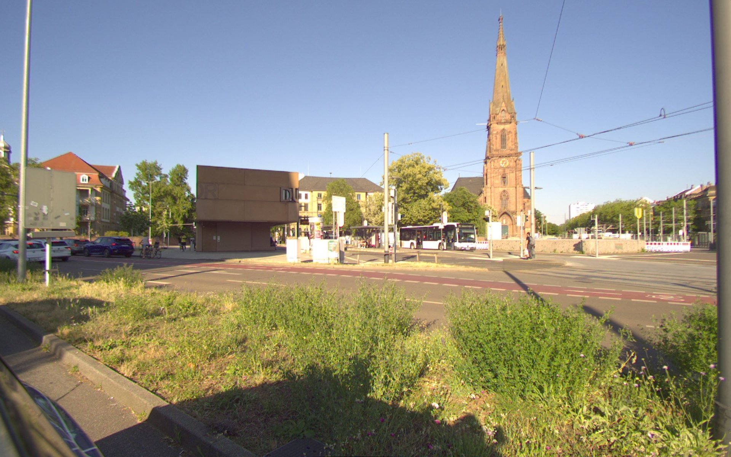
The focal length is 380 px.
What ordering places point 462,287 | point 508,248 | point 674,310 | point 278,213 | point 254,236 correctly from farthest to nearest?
point 508,248, point 254,236, point 278,213, point 462,287, point 674,310

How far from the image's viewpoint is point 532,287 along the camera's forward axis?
11573mm

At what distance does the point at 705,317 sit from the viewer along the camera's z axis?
7.09 metres

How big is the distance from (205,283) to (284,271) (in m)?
4.46

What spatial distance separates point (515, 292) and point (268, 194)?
1127 inches

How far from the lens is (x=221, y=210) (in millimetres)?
33802

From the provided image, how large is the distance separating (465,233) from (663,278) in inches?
939

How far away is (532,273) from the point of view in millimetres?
16761

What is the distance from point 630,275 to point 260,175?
95.5 feet

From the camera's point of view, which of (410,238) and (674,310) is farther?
(410,238)

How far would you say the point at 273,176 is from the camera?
1408 inches

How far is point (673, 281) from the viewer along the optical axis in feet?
43.3

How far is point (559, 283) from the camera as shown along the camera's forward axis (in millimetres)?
12538

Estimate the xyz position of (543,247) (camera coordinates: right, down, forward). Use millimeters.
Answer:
(19414, 2055, 40169)

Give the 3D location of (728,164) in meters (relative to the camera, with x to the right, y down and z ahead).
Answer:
(2.39, -0.40, 2.46)

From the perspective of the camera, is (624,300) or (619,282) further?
(619,282)

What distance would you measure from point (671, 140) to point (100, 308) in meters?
22.3

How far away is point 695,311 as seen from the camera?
305 inches

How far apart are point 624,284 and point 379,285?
8.11 meters

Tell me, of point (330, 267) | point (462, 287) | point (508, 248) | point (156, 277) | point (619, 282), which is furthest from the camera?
point (508, 248)

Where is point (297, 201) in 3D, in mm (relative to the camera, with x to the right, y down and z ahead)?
(-6009, -2421, 36552)

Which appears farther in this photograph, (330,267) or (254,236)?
(254,236)

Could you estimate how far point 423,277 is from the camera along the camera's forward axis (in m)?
14.1
